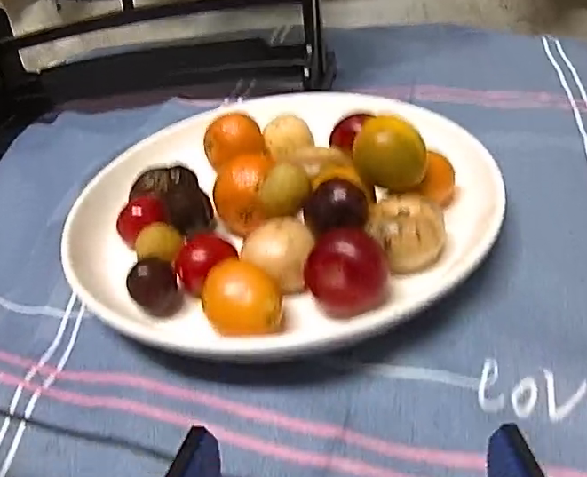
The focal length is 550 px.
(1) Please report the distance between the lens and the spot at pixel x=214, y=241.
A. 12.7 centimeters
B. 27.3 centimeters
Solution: B
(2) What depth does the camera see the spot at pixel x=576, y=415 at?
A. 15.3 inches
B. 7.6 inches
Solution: B
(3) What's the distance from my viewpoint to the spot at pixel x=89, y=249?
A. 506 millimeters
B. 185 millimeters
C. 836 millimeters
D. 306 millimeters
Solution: D
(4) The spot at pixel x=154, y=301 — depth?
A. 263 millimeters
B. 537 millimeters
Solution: A
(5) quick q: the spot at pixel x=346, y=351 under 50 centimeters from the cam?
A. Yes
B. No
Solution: A
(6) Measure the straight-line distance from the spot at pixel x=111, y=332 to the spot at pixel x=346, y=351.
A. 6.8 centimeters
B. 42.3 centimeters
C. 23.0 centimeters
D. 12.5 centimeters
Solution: D
